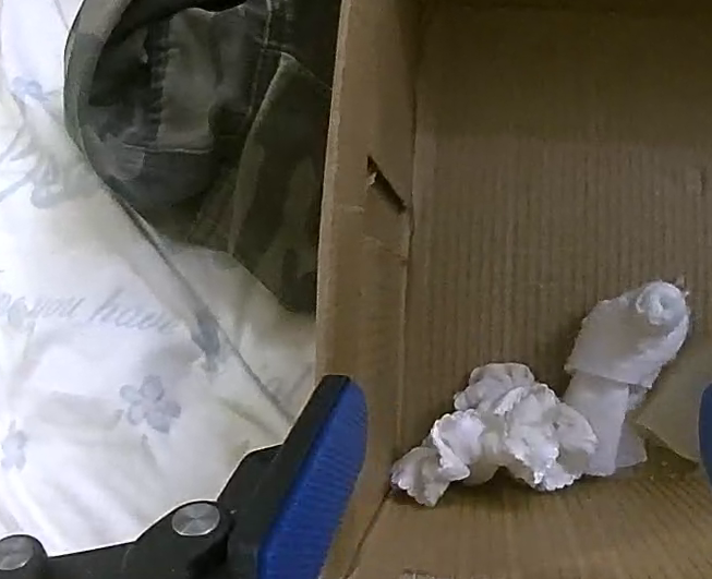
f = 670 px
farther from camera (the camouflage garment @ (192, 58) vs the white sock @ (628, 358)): The camouflage garment
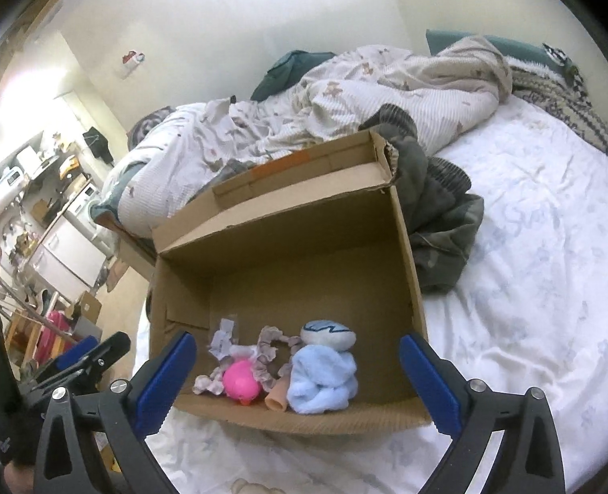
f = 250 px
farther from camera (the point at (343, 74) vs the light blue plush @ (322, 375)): The point at (343, 74)
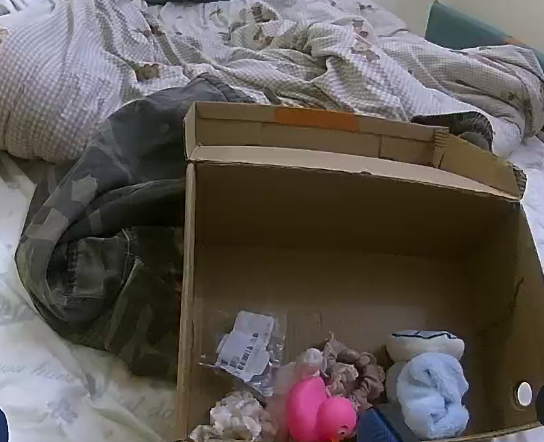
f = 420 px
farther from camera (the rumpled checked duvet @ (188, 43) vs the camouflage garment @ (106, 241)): The rumpled checked duvet
